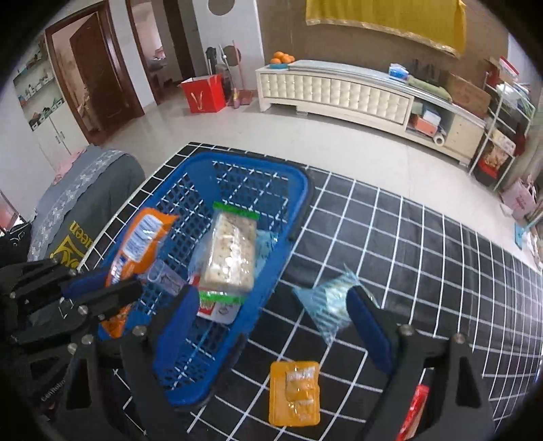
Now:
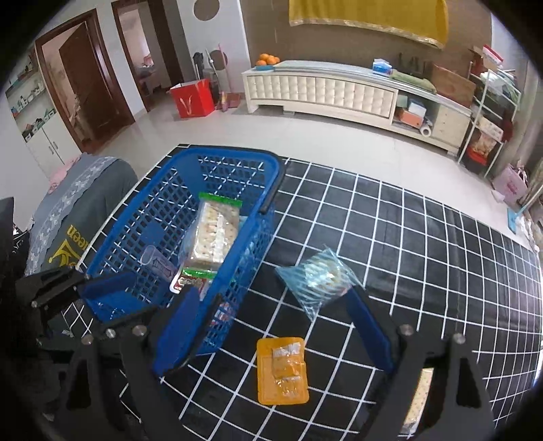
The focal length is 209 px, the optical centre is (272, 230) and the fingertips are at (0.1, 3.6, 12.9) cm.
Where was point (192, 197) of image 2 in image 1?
[204, 204]
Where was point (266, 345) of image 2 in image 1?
[280, 368]
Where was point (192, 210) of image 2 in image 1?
[203, 218]
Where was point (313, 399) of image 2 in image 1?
[324, 421]
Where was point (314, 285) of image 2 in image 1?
[334, 311]
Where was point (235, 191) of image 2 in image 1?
[252, 202]
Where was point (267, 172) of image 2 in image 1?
[293, 189]
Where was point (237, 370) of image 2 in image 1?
[249, 392]
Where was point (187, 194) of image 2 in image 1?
[199, 200]
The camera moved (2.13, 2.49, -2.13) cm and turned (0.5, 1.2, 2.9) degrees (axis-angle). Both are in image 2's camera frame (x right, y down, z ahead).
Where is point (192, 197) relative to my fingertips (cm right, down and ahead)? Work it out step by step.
In image 1: (204, 204)
Lens distortion: too large to triangulate
Estimated depth ≈ 32.8 cm
Right of the camera ≈ -13.4 cm
Down from the camera ≈ -5.4 cm
Offset = (right, down, depth) − fingertips = (-13.4, -5.4, 32.8) − (0.1, 3.6, 12.9) = (-13.5, -9.0, 19.9) cm
Would the fingertips close on that exact spot? no
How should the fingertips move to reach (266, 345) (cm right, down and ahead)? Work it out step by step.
In image 1: (280, 368)
Lens distortion: too large to triangulate
Estimated depth ≈ 23.3 cm
Right of the camera ≈ -0.8 cm
Down from the camera ≈ 14.5 cm
Offset = (right, down, depth) − fingertips = (-0.8, 14.5, 23.3) − (0.1, 3.6, 12.9) = (-0.9, 10.9, 10.4) cm
Would the fingertips close on that exact spot? no
